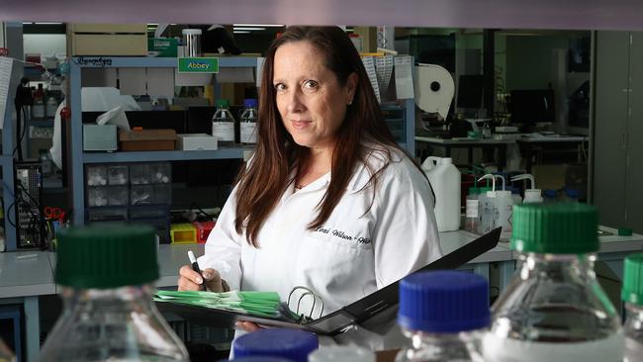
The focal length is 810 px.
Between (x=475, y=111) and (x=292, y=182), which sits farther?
(x=475, y=111)

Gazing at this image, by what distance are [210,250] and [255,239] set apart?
154 millimetres

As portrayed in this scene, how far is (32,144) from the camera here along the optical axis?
29.6 ft

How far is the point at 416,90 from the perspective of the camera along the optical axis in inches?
157

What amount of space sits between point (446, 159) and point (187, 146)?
1201 mm

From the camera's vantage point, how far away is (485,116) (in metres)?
9.98

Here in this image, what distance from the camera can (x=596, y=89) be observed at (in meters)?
6.82

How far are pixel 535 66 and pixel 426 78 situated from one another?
25.4 ft

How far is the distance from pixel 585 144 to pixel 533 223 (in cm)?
882

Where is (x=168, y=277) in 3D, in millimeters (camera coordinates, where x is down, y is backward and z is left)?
(353, -2980, 559)

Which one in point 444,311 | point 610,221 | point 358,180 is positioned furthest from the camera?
point 610,221

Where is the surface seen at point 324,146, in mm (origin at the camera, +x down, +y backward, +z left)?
(-85, -2018, -9)

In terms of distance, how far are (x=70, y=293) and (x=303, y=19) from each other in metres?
0.46

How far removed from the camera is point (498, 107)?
10727 mm

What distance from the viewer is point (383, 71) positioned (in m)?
3.90

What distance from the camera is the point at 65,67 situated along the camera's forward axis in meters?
3.58

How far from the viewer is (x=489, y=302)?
51 centimetres

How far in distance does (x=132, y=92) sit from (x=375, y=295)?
8.43ft

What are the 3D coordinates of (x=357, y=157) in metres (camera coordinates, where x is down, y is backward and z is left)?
(-0.06, -1.94, -0.09)

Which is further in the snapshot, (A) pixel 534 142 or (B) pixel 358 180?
(A) pixel 534 142

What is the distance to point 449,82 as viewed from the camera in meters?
3.96

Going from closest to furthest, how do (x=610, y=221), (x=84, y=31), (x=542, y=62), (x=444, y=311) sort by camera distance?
(x=444, y=311), (x=84, y=31), (x=610, y=221), (x=542, y=62)

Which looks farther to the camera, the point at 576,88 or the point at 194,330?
the point at 576,88
